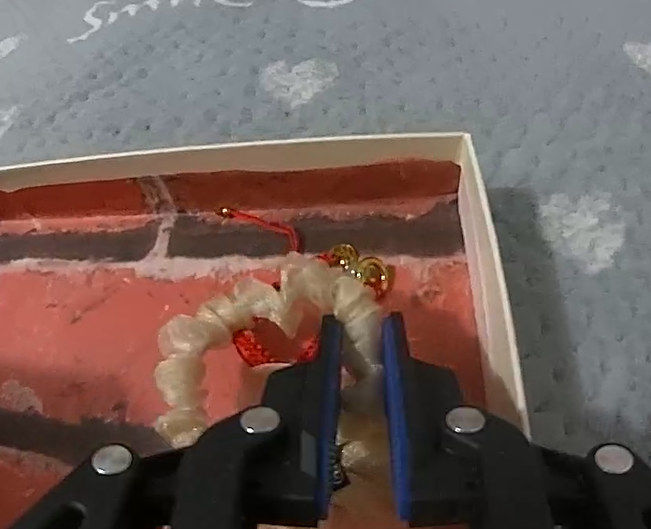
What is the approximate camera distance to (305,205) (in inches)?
7.21

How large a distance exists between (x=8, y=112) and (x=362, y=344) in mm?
296

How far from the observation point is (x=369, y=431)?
11.4 centimetres

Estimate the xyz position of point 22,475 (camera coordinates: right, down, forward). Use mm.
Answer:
(-113, 82, 142)

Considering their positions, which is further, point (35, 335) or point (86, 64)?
point (86, 64)

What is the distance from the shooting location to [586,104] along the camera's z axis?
203 millimetres

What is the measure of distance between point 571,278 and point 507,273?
0.024 meters

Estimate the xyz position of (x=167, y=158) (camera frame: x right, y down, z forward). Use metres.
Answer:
(-0.059, -0.038, 0.171)

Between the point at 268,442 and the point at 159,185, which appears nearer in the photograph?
the point at 268,442

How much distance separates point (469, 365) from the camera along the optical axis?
14.7cm

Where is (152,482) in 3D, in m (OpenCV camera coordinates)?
(-0.028, 0.036, 0.071)

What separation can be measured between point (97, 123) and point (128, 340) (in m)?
0.138

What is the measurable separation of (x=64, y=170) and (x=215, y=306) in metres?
0.098

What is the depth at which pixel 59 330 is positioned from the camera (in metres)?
0.171

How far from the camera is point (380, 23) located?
10.19 inches

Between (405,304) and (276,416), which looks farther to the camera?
(405,304)

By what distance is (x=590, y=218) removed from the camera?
0.562ft

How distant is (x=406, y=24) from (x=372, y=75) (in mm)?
54

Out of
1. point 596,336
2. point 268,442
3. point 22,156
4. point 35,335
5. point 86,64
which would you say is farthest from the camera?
point 86,64

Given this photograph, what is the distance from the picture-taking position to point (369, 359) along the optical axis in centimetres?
11.5

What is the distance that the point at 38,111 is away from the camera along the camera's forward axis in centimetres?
25.8

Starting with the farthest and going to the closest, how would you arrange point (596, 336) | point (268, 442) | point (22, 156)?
point (22, 156) → point (596, 336) → point (268, 442)

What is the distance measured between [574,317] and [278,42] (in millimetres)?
215
